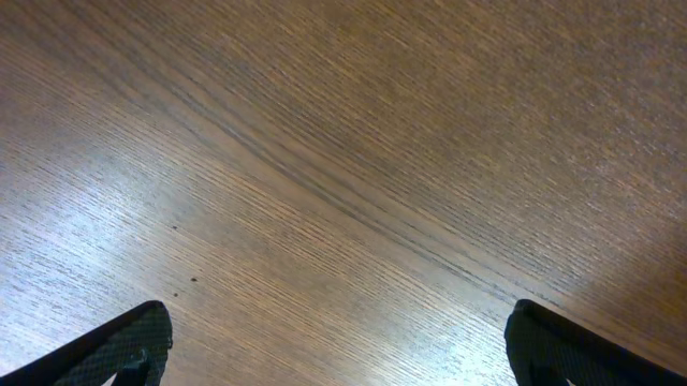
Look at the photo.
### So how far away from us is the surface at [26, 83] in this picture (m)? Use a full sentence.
The camera sees the surface at [26, 83] at a depth of 0.177 metres.

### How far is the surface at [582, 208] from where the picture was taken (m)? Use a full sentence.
The surface at [582, 208] is at a depth of 0.170 metres.

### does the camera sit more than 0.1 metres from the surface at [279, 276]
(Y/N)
Y

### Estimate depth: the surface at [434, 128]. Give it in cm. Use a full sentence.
From the viewpoint of this photo, the surface at [434, 128] is 16.5 centimetres away.

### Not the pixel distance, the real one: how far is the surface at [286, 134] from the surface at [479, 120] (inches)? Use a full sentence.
Measured point to point, the surface at [286, 134] and the surface at [479, 120] are 3.6 inches apart.

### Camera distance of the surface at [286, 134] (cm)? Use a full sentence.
The camera is separated from the surface at [286, 134] by 17.3 centimetres.

